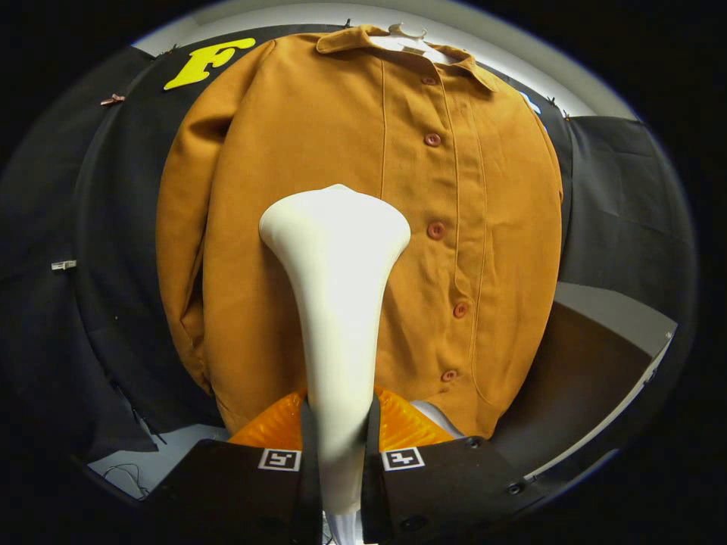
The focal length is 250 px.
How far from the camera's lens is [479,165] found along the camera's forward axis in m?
0.189

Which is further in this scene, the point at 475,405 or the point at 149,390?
the point at 149,390

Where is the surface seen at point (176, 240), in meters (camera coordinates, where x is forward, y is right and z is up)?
(0.154, -0.147, 0.031)

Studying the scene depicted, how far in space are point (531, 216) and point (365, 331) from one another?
22.0 cm

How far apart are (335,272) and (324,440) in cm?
9.7

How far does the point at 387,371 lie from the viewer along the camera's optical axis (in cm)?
19.7

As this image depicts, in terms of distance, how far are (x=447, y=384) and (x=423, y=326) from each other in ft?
0.268

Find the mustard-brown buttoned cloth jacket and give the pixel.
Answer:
[420,268]

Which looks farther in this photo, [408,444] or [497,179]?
[497,179]

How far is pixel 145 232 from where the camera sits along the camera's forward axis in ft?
1.424

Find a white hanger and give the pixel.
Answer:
[407, 40]

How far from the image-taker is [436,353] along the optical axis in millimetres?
205

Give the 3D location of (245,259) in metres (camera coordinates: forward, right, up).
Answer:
(0.159, -0.082, 0.011)

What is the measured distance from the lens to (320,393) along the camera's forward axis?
102 millimetres

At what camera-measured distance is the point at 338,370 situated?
0.104m

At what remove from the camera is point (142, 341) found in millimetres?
502

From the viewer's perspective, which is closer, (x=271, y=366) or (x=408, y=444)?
(x=408, y=444)

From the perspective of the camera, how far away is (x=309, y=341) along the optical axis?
0.365ft

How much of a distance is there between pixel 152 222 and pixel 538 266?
0.745 meters
